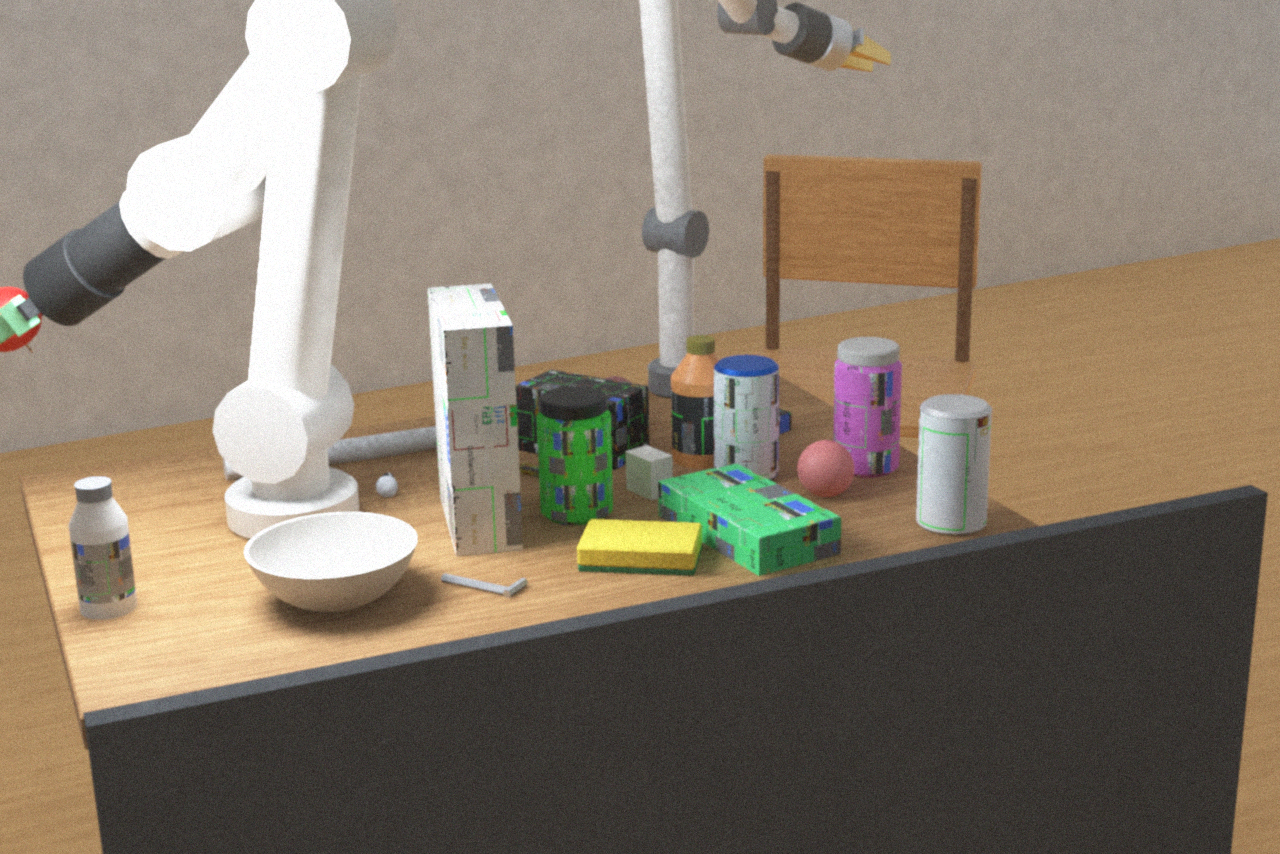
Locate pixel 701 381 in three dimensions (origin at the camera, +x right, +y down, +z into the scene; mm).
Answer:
(63, -47, 1811)

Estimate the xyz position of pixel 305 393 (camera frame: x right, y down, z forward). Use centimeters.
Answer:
(-31.4, -3.1, 165.0)

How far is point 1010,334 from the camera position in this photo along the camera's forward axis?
17.264 feet

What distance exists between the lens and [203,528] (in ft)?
5.61

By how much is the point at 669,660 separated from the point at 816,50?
127.3cm

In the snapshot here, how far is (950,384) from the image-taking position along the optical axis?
3.29 meters

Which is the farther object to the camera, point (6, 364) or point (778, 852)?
point (6, 364)

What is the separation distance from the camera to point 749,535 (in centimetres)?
157.3

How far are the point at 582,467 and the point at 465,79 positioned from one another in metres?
3.24

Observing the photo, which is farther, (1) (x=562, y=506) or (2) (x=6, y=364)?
(2) (x=6, y=364)

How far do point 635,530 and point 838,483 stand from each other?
232mm

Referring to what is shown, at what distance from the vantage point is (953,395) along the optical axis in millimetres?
1663

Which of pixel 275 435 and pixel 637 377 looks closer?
pixel 275 435

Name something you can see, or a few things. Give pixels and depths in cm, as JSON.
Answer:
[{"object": "bulb", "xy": [387, 485], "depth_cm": 176.7}, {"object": "ball", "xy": [826, 468], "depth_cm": 172.2}]

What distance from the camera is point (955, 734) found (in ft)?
4.39

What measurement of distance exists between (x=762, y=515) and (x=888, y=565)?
1.140ft

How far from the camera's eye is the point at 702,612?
1.21m

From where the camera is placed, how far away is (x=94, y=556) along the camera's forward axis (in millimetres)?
1495
